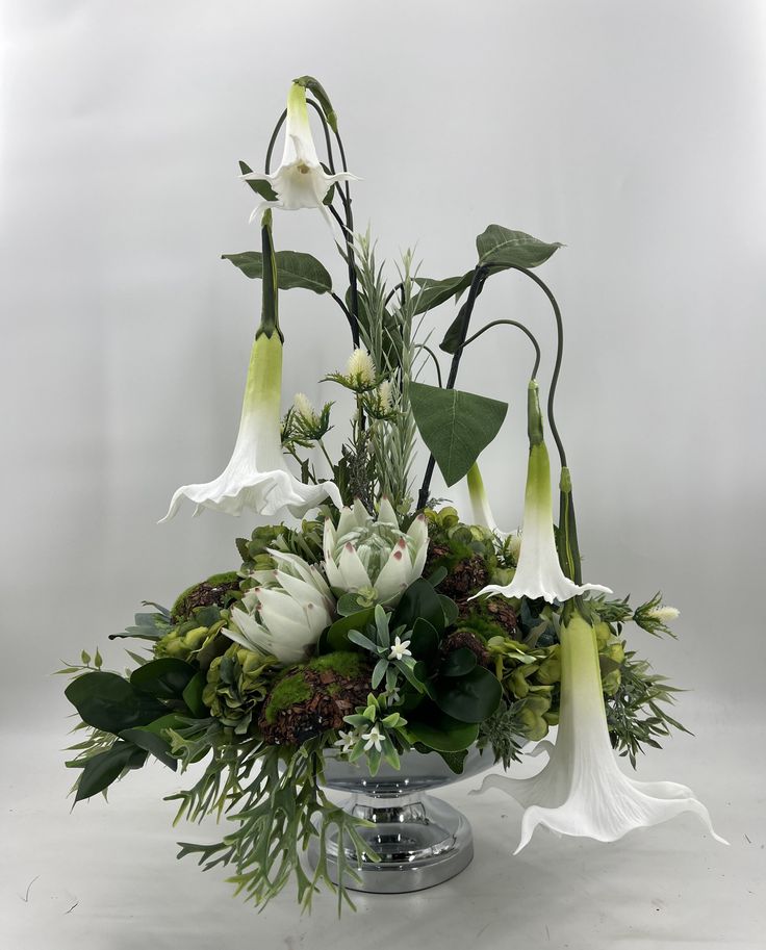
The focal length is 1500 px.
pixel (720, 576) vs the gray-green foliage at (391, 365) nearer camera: gray-green foliage at (391, 365)
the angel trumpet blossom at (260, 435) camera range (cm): 139
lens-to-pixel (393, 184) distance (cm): 206
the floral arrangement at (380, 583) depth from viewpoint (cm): 133
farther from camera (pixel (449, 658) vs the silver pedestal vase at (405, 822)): silver pedestal vase at (405, 822)
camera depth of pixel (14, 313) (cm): 209
